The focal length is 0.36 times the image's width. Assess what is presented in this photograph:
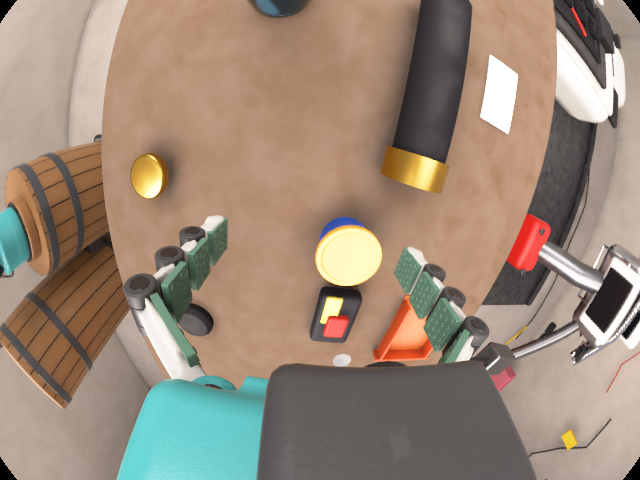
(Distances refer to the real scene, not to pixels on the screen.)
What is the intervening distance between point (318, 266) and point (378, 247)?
0.222 feet

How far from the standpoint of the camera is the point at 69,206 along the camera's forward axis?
38.8cm

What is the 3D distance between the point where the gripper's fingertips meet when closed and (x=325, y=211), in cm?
13.2

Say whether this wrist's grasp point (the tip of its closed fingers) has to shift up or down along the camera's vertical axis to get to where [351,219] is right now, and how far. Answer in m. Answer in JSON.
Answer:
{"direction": "up", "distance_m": 0.029}

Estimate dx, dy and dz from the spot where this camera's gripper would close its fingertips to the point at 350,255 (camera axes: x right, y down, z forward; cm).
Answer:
(3.5, 1.2, 9.8)

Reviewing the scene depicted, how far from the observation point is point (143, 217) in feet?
0.871

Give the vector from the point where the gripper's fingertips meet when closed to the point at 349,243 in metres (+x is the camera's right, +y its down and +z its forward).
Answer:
(0.033, -0.001, 0.092)

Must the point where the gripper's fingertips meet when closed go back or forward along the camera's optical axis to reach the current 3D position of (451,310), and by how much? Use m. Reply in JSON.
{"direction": "back", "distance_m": 0.055}

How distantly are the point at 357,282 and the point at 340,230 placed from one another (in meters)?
0.069

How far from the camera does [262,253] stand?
29.8 cm

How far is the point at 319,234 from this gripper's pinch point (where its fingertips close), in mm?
140

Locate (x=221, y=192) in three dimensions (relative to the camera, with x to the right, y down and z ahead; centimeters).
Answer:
(-11.8, -5.7, 25.9)

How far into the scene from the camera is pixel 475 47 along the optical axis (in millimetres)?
178

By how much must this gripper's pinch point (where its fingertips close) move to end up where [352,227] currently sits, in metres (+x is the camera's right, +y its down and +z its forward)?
(0.035, -0.017, 0.085)

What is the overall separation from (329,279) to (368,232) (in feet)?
0.226

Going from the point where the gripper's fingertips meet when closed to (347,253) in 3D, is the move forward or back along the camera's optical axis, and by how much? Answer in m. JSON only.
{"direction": "forward", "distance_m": 0.097}

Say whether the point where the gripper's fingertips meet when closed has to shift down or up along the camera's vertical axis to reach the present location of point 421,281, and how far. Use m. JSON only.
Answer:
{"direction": "down", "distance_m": 0.019}

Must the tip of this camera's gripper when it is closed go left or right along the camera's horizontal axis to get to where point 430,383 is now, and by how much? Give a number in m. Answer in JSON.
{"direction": "right", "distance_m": 0.016}

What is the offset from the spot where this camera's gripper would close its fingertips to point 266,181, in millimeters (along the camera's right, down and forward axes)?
(-59, -72, 107)

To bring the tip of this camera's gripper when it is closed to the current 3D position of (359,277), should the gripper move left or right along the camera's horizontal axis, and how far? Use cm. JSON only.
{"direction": "right", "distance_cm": 4.8}
